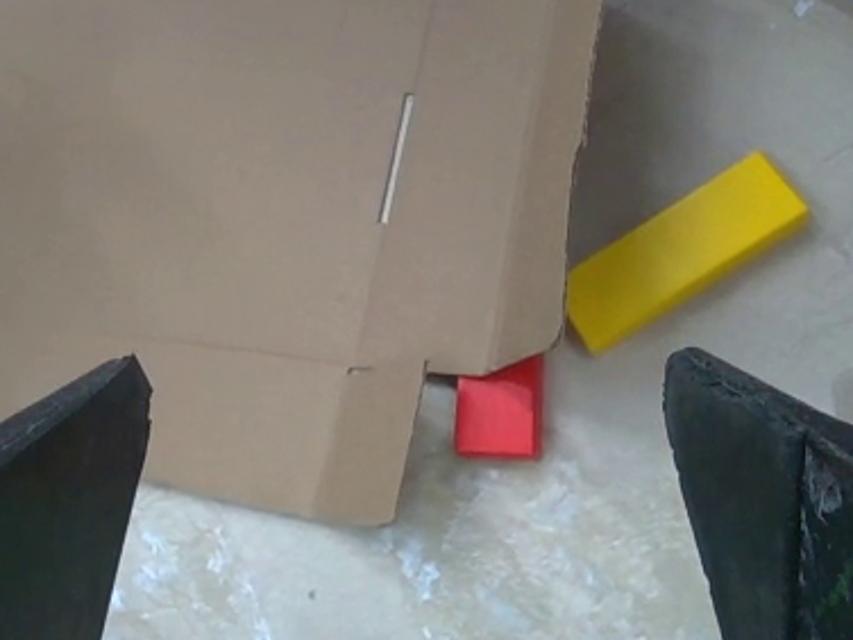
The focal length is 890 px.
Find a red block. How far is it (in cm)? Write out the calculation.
Location: (500, 407)
Edges: (457, 407), (543, 407)
Apparent size = 543 - 457 = 86 px
True size ≈ 3.0 cm
Depth = focal length · true size / apparent size = 890 · 3.0 / 86 = 31.0 cm
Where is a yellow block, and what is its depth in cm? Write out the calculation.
Location: (745, 207)
Edges: (658, 216), (703, 287)
Apparent size = √((703 - 658)² + (287 - 216)²) = 84 px
True size ≈ 2.9 cm
Depth = focal length · true size / apparent size = 890 · 2.9 / 84 = 30.7 cm
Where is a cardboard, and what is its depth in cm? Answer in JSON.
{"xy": [246, 146], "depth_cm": 40.4}
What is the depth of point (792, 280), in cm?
30.5
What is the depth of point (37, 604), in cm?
10.7
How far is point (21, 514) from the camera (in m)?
0.10
